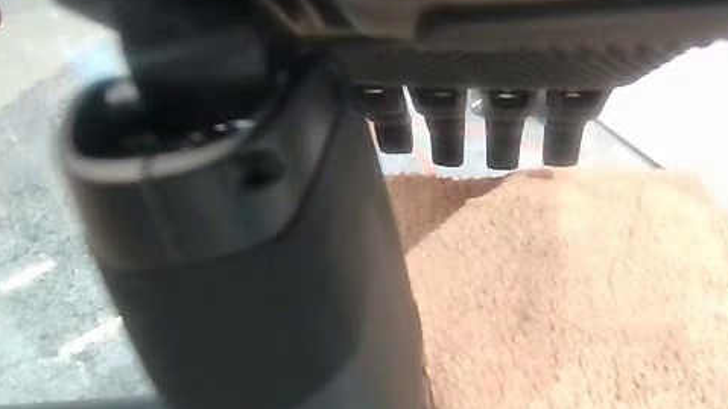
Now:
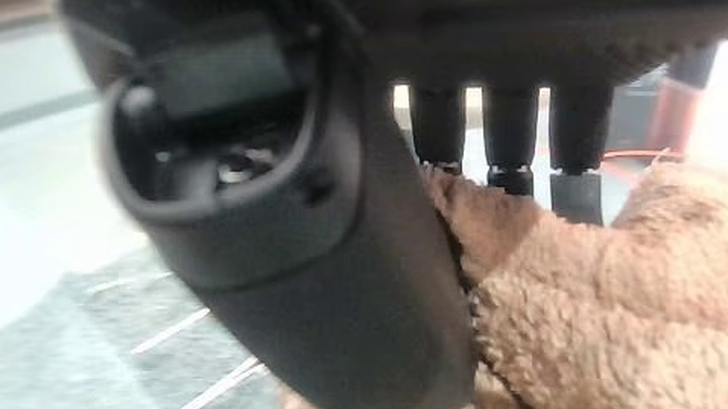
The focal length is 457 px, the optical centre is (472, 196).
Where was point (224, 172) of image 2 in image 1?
moved
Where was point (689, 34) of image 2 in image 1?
on the gripper
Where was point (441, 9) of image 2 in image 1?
on the gripper
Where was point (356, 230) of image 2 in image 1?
on the gripper
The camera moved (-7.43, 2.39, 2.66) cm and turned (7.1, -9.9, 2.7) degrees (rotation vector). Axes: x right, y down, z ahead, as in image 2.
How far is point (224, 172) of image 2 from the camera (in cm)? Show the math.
Same point in image 1: it moved, so can't triangulate
Depth by eye ≈ 5.2 cm
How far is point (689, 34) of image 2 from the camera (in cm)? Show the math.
Same point in image 1: it moves with the camera, so can't triangulate
Depth by eye ≈ 5.7 cm
